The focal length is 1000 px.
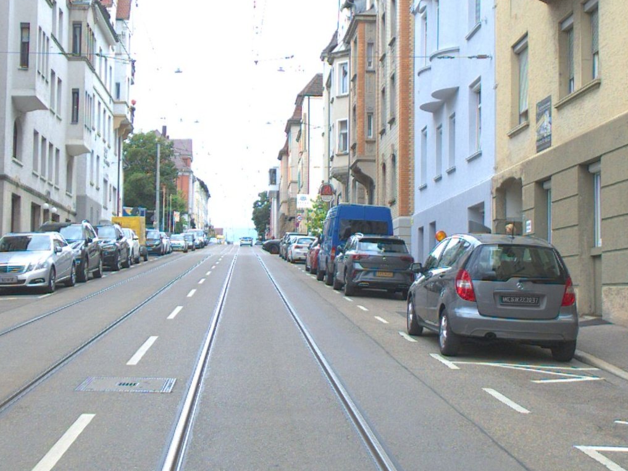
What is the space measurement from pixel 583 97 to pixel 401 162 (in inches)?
829

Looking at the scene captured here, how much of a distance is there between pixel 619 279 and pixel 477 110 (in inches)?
461

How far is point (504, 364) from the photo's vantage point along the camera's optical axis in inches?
495

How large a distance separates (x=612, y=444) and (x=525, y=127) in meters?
15.2

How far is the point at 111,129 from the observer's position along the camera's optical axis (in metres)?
65.8

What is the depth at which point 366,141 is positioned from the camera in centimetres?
4670

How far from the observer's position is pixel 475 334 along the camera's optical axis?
13.1m

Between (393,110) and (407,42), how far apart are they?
11.0 feet

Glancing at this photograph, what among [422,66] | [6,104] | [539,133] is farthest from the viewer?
[6,104]

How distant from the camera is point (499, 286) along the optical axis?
513 inches

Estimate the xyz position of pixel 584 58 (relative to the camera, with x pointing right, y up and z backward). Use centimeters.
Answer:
(497, 311, -1860)

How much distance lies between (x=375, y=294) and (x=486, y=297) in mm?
13692

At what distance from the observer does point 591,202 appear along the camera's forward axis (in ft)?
60.5

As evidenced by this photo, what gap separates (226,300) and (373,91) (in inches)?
1027

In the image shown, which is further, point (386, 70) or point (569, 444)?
point (386, 70)

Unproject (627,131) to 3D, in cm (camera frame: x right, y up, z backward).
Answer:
(504, 160, -1629)

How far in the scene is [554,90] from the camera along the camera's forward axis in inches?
800

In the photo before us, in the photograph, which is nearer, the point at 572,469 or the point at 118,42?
the point at 572,469

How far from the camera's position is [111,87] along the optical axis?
65.8 m

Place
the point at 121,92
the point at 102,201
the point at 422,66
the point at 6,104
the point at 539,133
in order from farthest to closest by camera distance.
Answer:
the point at 121,92 → the point at 102,201 → the point at 6,104 → the point at 422,66 → the point at 539,133

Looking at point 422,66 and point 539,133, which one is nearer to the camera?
point 539,133

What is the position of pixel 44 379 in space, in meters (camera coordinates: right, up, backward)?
(-2.72, -1.39, -9.98)

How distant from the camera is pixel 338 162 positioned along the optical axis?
192 feet
